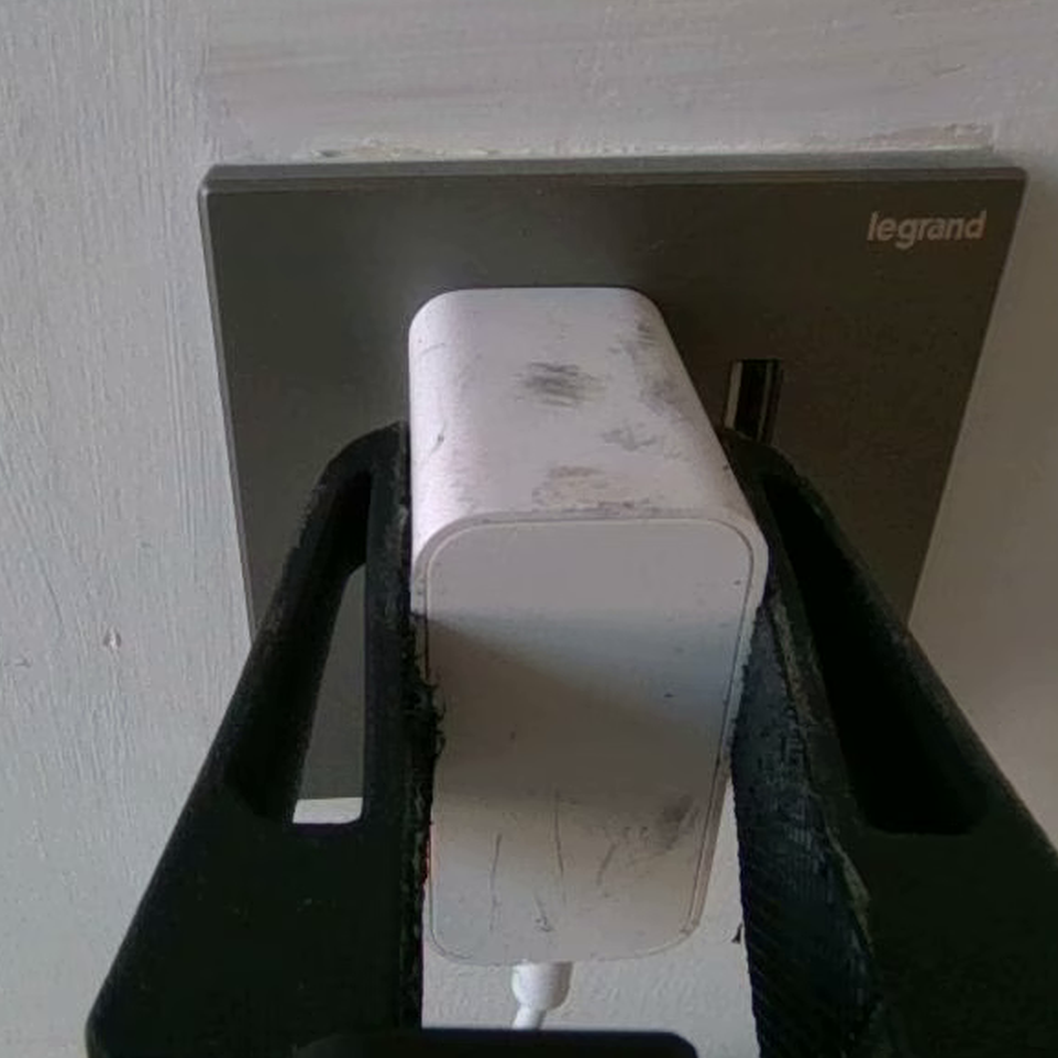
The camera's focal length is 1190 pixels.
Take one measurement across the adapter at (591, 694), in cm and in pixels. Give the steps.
Physical span: about 7.0 cm
Opposite edges: (584, 288), (596, 961)
Span in the image = sqrt((596 - 584)^2 + (961 - 288)^2) = 673 px
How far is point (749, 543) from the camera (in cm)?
9.7
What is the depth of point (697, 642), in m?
0.10
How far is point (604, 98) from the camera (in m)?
0.12
